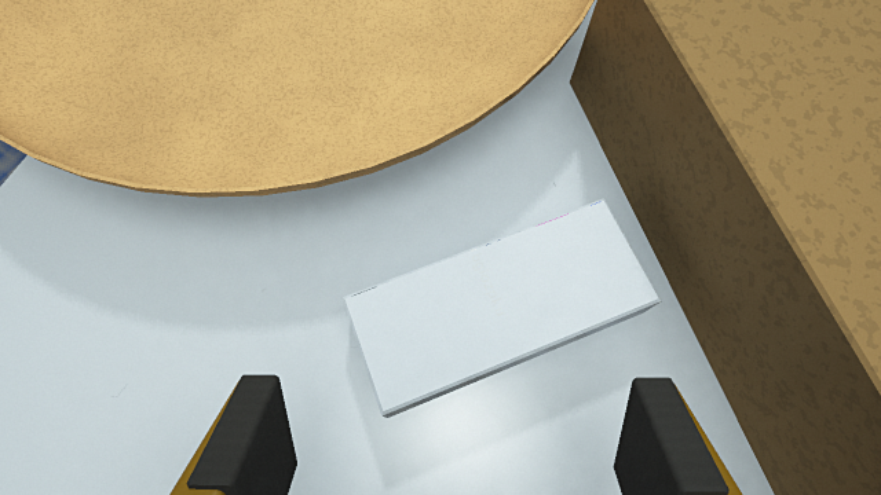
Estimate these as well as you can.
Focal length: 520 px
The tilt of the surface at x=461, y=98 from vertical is 64 deg.
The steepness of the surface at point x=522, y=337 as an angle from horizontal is 0 deg.
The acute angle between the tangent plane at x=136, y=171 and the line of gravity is 54 deg.
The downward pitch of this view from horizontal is 70 deg.
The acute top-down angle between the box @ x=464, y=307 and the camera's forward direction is 71 deg.
